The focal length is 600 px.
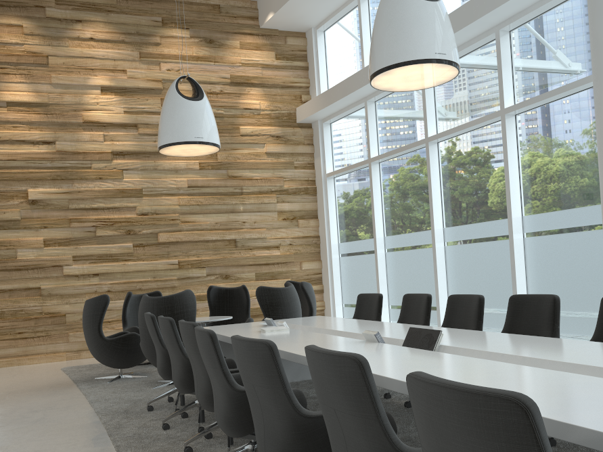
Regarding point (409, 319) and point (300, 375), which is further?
point (300, 375)

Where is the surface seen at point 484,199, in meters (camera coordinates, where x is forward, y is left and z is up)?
(8.50, -2.57, 0.37)

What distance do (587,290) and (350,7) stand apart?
22.7ft

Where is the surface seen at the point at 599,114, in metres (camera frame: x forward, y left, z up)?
(5.79, -2.80, 1.05)

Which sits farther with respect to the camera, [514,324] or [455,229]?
[455,229]

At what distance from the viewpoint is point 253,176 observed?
468 inches

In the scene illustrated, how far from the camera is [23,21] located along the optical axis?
10.6m

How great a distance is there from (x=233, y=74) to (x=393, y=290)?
523 centimetres

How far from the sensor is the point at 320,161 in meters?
12.2

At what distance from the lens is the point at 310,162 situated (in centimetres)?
1237

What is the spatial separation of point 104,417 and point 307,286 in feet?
12.7

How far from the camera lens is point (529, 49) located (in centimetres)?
777

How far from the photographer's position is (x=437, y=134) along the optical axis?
30.0 ft

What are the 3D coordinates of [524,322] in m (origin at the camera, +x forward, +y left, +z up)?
(4.70, -1.75, -0.76)

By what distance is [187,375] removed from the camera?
4.83 meters

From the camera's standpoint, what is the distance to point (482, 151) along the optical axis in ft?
28.0

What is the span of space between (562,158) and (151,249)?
7081mm

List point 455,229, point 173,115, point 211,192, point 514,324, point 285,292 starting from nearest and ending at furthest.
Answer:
point 514,324 < point 285,292 < point 173,115 < point 455,229 < point 211,192

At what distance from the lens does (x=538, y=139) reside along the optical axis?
7.64 m

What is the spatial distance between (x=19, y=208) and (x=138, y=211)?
1996mm

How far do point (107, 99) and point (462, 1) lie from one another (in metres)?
6.26

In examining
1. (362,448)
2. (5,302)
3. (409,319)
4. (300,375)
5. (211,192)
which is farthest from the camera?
(211,192)
